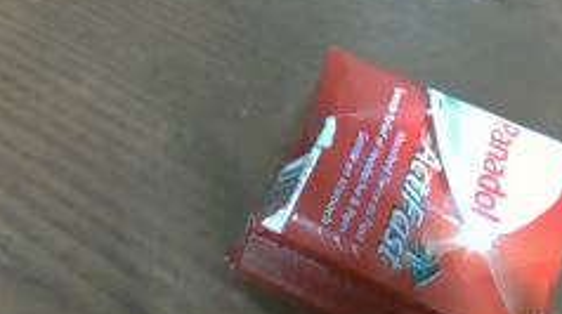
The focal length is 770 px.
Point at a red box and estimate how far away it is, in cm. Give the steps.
Position in the image: (409, 230)
Endpoints: (290, 158), (555, 282)
Apparent size = √((555 - 290)² + (282 - 158)²) = 293 px
Actual size ≈ 7.8 cm
Depth = focal length · actual size / apparent size = 770 · 7.8 / 293 = 20.5 cm
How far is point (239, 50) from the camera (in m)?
0.275
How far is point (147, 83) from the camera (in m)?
0.260
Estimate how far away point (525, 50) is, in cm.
29.7
